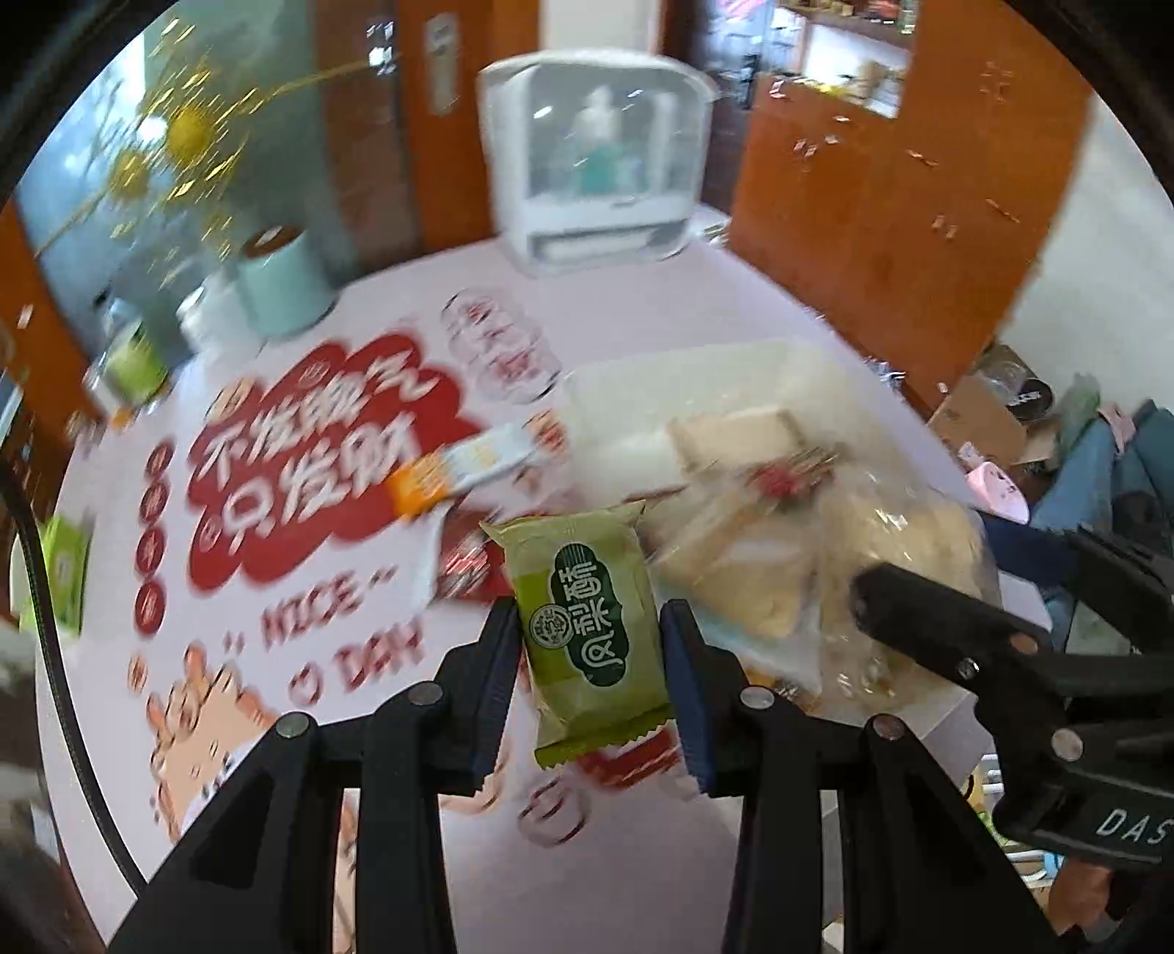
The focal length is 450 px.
Along the camera's depth axis, is the orange-and-white packet at x=470, y=470 farther or closer than the green snack packet at x=591, y=632?
=> Farther
In image coordinates, must the orange-and-white packet at x=470, y=470 move up or down to reach the green snack packet at x=591, y=632?
=> Down
